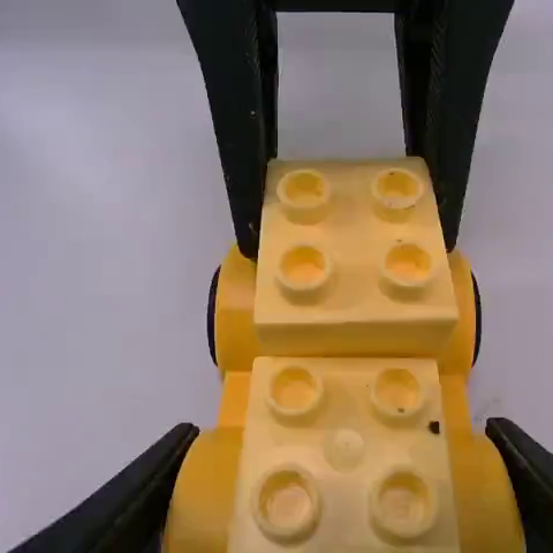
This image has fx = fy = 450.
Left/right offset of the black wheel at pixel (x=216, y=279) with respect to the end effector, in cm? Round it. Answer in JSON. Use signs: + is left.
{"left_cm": 3}

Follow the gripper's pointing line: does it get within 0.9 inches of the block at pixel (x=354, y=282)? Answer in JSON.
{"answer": false}

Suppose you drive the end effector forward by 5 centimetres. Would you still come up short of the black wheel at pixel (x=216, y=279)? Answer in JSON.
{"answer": false}

